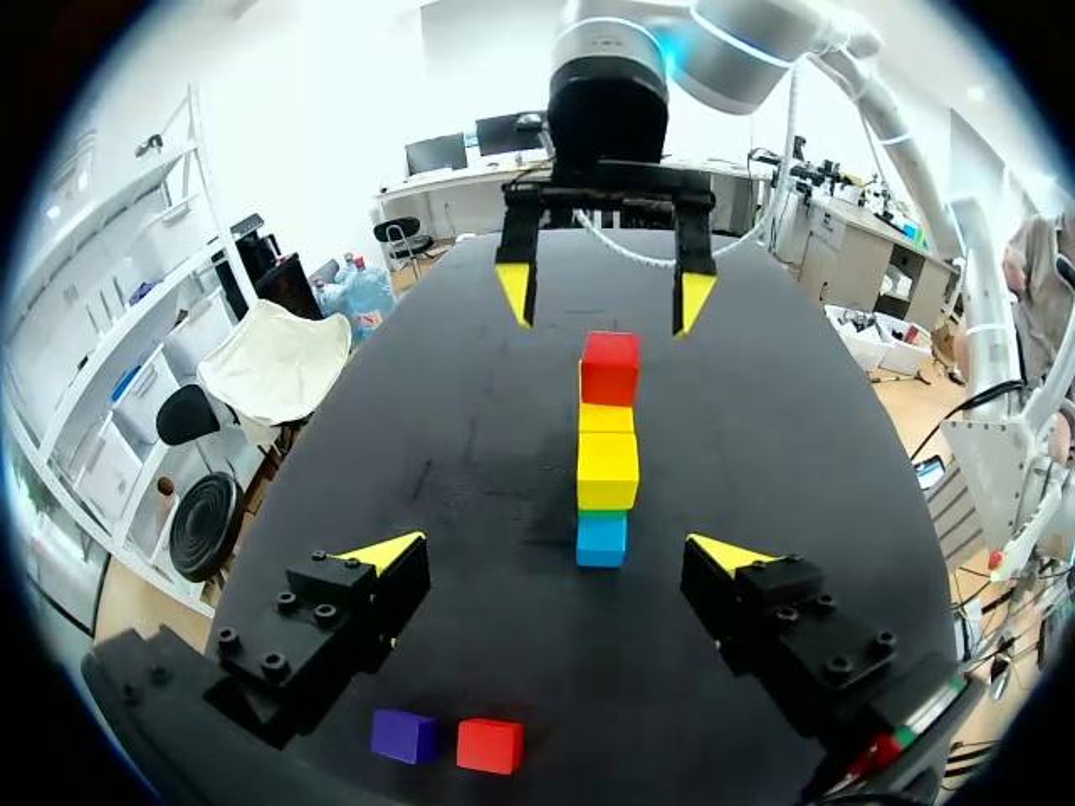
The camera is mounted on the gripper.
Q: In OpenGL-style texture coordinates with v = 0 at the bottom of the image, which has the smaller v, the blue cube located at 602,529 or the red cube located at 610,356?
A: the blue cube
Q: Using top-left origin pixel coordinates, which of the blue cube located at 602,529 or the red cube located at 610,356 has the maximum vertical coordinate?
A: the blue cube
